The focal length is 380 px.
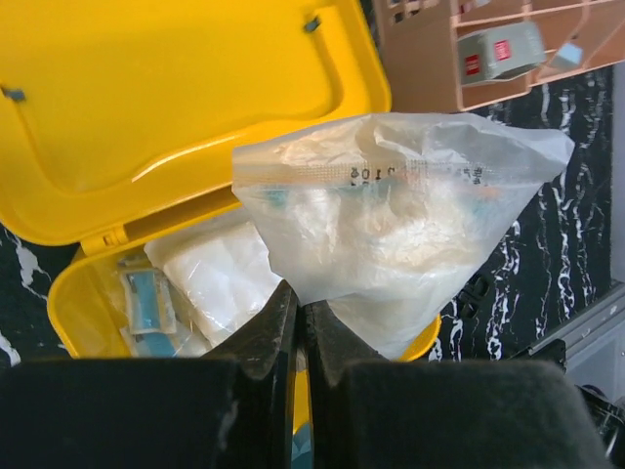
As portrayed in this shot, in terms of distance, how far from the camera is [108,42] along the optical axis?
202 millimetres

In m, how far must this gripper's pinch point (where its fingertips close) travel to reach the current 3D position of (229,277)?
0.120

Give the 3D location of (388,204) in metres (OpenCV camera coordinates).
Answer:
(0.026, -0.010, 0.122)

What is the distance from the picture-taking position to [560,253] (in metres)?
0.549

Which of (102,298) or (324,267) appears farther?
(102,298)

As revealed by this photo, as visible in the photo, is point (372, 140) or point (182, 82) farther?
point (182, 82)

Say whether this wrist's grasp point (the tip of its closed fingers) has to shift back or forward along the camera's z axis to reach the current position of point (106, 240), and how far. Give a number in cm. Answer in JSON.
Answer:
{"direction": "forward", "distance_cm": 2.7}

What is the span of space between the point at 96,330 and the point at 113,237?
96mm

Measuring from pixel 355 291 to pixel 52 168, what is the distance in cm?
16.5

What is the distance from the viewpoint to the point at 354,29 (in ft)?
0.767

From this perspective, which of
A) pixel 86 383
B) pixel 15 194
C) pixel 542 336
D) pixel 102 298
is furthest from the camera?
pixel 542 336

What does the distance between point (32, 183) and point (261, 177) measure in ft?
0.425

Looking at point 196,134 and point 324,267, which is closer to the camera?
point 324,267

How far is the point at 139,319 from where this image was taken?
11.01 inches

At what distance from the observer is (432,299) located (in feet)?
0.418

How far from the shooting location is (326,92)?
0.808ft

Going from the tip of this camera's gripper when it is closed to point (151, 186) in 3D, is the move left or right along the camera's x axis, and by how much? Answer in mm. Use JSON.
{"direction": "left", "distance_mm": 76}

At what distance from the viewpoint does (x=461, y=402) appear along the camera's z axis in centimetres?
3.1

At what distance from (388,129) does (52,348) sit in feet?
0.981

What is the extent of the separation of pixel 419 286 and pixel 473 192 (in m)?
0.035

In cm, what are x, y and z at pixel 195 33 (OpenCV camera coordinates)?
(-6.3, -11.7, 21.9)

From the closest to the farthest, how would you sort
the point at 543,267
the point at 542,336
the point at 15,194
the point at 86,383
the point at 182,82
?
the point at 86,383, the point at 15,194, the point at 182,82, the point at 543,267, the point at 542,336

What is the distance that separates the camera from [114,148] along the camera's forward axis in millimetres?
204

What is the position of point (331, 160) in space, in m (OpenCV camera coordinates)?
(0.008, -0.024, 0.120)

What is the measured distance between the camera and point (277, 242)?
0.124 m

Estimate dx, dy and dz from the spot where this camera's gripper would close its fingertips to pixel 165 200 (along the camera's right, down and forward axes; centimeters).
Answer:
(-6.9, -3.7, 4.3)

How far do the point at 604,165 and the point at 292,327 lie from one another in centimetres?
64.7
